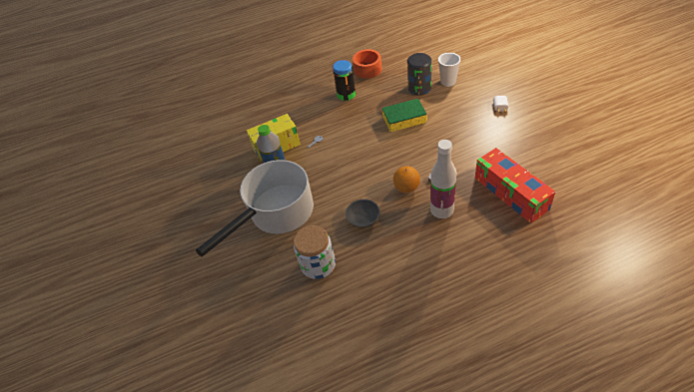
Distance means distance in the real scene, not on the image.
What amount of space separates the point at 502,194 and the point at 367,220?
1.139ft

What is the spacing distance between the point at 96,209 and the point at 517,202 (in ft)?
3.68

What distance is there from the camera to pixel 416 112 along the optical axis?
57.68 inches

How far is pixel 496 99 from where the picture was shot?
147.9 cm

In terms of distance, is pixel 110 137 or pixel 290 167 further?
pixel 110 137

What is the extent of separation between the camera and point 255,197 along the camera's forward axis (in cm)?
135.4

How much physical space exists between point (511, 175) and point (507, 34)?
0.73 meters

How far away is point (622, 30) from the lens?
5.465 ft

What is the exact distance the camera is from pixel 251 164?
4.786ft

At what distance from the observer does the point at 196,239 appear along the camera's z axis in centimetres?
130.5

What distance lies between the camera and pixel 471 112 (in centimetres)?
149.2

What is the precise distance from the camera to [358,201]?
50.99 inches

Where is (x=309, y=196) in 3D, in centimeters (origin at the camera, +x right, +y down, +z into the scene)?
(-9.5, 0.0, 127.5)

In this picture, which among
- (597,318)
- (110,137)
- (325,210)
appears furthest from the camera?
(110,137)

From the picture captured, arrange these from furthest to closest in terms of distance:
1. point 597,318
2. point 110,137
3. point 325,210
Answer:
1. point 110,137
2. point 325,210
3. point 597,318

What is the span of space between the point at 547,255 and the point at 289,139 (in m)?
0.76

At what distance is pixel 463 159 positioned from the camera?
4.508 feet

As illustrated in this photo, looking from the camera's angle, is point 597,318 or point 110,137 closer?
point 597,318

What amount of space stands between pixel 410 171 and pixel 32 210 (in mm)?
1049

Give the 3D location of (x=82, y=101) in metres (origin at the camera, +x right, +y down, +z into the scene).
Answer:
(-0.887, -0.319, 1.746)

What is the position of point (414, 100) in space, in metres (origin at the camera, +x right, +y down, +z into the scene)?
(0.204, -0.287, 1.500)

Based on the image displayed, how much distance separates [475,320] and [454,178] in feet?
1.06
